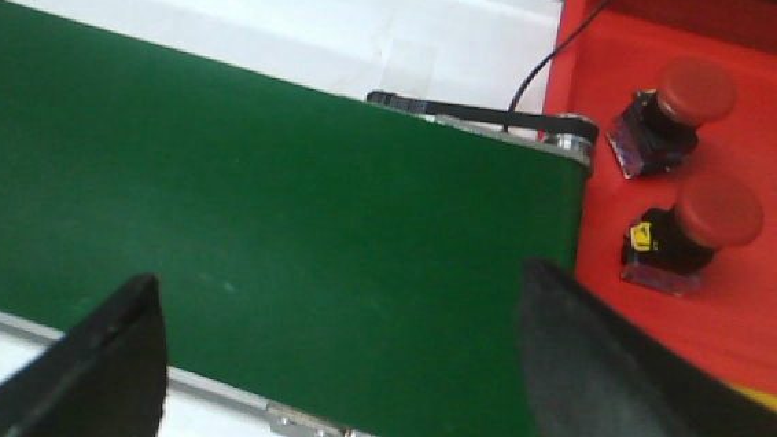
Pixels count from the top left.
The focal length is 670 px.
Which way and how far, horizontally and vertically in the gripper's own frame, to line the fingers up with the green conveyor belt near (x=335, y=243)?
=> Left 0.3 centimeters, down 8.0 centimeters.
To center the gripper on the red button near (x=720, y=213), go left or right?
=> Right.
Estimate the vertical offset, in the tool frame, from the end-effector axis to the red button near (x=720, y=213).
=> Down 6.9 centimeters.
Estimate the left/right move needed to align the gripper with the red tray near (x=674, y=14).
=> Right 21.7 centimeters.
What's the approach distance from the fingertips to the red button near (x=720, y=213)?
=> 17.7 centimeters.
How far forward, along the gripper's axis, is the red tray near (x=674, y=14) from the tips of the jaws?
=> 34.8 centimeters.
